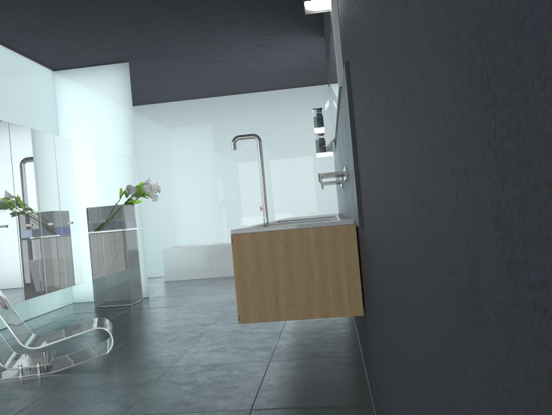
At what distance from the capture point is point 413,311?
54.9 inches

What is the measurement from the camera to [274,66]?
12.0 m

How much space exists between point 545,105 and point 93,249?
9.80 m

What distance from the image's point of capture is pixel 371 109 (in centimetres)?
205

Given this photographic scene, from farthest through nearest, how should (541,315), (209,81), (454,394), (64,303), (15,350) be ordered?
(209,81), (64,303), (15,350), (454,394), (541,315)

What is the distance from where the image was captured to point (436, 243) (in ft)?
3.33

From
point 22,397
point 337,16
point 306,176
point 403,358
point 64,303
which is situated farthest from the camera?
point 306,176

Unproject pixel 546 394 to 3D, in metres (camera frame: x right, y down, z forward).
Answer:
(0.21, 0.14, 0.53)

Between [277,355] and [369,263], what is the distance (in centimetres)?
272

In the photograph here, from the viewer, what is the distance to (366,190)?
271cm

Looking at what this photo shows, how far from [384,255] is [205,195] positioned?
12440 millimetres

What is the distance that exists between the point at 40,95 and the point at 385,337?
353 inches

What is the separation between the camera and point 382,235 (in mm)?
2078

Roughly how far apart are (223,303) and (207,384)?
4384mm

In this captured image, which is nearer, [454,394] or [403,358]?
[454,394]

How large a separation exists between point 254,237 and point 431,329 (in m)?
2.81

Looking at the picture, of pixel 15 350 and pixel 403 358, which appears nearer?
pixel 403 358

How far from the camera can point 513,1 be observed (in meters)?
0.53

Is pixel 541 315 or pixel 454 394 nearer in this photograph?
pixel 541 315

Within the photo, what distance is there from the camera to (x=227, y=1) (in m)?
8.16

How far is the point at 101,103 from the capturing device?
1061 cm

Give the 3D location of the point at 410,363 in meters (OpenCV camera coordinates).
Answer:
(0.31, 0.36, 1.57)

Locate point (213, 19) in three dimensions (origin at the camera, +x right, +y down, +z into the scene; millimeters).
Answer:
(-832, -2485, 8847)
